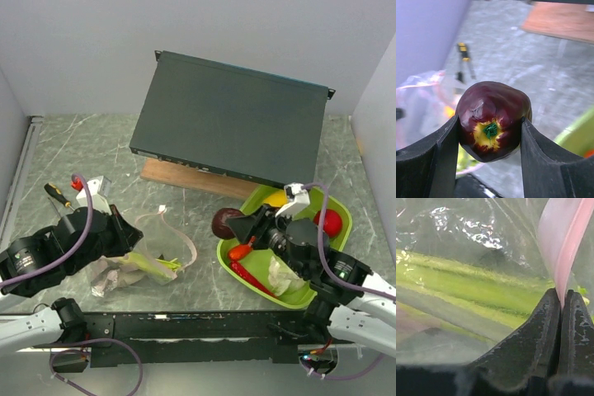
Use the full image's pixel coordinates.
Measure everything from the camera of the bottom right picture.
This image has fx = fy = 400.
<question>Quick one: depth of the surface at x=477, y=379?</question>
<answer>4.1 cm</answer>
<question>Checking: how far is the surface at x=526, y=329 from my camera right now?</question>
<answer>10.4 cm</answer>
<question>Range to the surface at x=485, y=271?</question>
<answer>34.5 cm</answer>
<question>How far does the camera sit from the surface at x=409, y=212?</question>
<answer>35.3 cm</answer>
